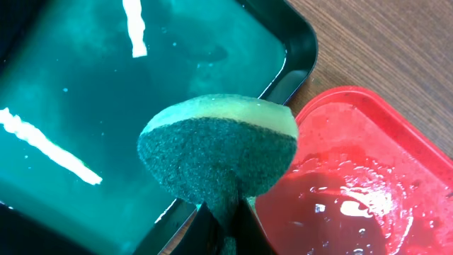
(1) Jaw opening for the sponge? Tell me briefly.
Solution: roughly 4.6 centimeters
